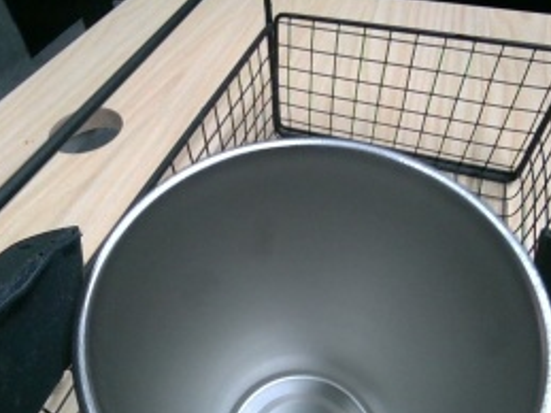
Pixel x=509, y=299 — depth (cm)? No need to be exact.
8 cm.
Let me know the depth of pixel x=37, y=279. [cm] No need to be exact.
7 cm.
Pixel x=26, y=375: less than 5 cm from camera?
No.
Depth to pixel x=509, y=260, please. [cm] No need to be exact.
8 cm.
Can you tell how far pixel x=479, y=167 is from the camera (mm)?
270 mm.
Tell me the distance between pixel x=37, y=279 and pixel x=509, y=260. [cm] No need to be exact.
8 cm.
